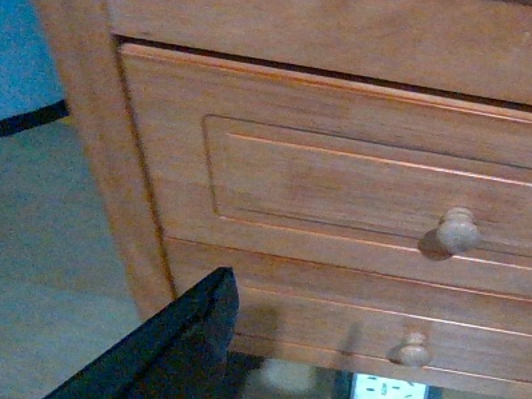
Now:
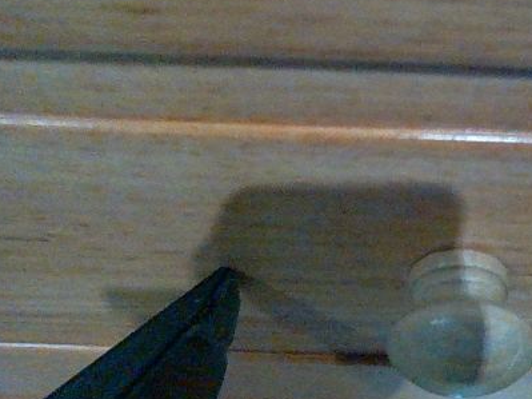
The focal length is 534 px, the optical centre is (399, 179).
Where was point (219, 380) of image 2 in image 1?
on the gripper
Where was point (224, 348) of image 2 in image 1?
on the gripper
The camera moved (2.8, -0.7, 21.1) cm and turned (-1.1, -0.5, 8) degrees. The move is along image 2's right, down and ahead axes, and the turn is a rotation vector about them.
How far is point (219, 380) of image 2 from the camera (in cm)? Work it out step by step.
In image 1: it moves with the camera, so can't triangulate
Estimated depth ≈ 9.3 cm
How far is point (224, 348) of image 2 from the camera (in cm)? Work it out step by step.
In image 1: it moves with the camera, so can't triangulate
Estimated depth ≈ 9.4 cm
